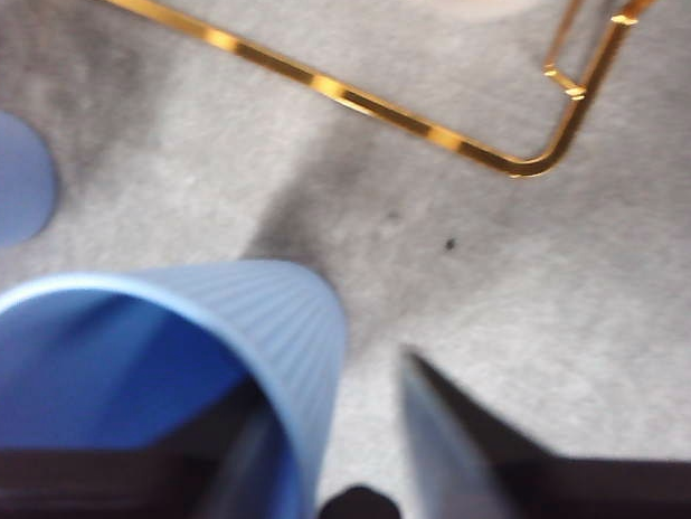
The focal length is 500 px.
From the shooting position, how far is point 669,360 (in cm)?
17.9

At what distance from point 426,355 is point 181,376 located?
0.091 meters

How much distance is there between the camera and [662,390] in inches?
7.11

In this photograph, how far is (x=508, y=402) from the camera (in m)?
0.191

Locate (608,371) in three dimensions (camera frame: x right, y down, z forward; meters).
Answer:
(0.096, 0.041, 0.183)

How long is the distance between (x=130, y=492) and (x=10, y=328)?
0.261ft

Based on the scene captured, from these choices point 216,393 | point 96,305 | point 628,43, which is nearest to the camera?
point 96,305

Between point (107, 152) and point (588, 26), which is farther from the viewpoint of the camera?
point (107, 152)

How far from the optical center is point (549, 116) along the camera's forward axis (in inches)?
6.80

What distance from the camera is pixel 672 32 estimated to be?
0.534ft

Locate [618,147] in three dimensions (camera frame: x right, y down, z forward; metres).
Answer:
(0.093, -0.038, 0.171)

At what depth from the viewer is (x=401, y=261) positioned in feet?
0.624

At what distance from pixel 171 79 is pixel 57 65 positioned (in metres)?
0.049

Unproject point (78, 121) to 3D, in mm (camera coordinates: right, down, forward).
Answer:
(-107, -56, 205)

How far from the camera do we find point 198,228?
0.203 metres

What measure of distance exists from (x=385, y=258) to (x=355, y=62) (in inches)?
2.85

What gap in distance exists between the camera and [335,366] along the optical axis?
155 millimetres

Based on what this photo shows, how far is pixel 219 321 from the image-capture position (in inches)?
3.70

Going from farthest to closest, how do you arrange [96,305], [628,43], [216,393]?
1. [216,393]
2. [628,43]
3. [96,305]

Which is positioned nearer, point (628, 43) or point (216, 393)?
point (628, 43)

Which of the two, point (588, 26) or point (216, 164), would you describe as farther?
point (216, 164)

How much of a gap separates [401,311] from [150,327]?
0.090 meters

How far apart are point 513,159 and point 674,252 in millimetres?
64
